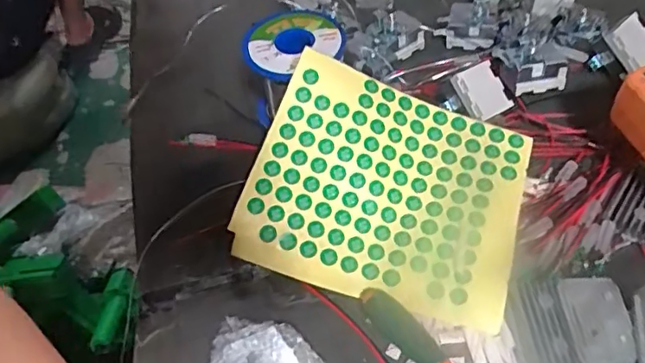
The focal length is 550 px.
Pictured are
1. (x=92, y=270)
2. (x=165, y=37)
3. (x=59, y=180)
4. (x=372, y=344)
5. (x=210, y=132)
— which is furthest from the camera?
(x=59, y=180)

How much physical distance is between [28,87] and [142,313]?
1.445 m

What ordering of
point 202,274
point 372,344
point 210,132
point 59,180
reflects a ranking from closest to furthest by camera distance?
point 372,344
point 202,274
point 210,132
point 59,180

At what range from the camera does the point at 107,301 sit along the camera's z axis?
938 mm

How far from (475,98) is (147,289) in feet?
0.783

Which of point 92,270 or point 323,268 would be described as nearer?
point 323,268

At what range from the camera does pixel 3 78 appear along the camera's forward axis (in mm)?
1494

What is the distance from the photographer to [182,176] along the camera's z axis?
382 millimetres

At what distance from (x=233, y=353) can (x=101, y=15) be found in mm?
2171

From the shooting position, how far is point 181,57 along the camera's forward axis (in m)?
0.446

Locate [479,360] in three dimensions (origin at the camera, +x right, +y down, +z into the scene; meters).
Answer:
(0.080, 0.091, 0.277)

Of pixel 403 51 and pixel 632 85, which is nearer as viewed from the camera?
pixel 632 85

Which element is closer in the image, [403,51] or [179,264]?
[179,264]

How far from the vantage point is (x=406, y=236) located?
313 millimetres

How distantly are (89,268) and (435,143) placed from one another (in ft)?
2.596

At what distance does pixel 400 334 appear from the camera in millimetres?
286

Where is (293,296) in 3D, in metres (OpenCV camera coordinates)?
(-0.016, 0.065, 0.305)

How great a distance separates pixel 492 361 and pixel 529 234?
79 mm

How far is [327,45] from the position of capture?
350 mm

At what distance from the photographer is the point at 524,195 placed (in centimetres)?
33.0

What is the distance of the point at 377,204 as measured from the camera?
1.047 ft

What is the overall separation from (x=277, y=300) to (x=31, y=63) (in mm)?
1462

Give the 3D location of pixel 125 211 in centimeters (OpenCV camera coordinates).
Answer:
(-37.1, 5.6, 102.9)
